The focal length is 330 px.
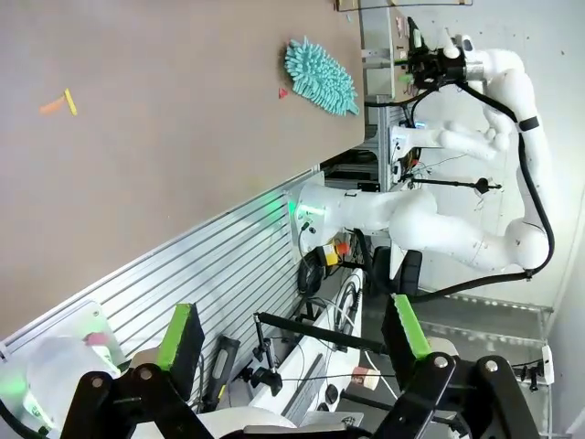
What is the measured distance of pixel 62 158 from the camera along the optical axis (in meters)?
0.280

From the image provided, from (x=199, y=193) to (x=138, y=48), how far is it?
22.0 centimetres

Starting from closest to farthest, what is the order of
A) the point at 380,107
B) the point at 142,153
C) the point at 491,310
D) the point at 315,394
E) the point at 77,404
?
1. the point at 77,404
2. the point at 142,153
3. the point at 315,394
4. the point at 380,107
5. the point at 491,310

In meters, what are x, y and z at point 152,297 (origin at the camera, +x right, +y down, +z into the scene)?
(-0.262, 0.137, 0.574)

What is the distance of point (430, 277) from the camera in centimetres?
349.5

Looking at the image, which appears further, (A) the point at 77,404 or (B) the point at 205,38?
(B) the point at 205,38

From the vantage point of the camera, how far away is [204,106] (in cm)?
44.6

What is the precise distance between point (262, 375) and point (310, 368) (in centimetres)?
23.3

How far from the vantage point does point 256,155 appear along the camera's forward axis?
570 millimetres

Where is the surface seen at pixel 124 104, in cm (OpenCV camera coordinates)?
(-19.5, -13.9, 33.5)

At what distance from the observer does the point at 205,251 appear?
68.8 centimetres

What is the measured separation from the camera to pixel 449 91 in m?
2.783

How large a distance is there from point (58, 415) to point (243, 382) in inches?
20.79

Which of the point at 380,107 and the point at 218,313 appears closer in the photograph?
the point at 218,313

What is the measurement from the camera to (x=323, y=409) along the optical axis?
1.145 m

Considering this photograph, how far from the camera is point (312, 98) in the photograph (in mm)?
700

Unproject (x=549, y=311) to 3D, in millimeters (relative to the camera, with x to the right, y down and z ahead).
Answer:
(2991, 1010, 2932)

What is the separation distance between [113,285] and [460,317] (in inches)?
141.70

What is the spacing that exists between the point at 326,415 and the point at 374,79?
1.947m

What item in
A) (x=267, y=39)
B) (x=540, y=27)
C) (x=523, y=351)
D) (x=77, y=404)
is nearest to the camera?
(x=77, y=404)

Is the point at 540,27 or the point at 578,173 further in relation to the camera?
the point at 578,173

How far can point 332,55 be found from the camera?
0.773 meters

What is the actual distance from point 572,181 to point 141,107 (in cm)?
368.8
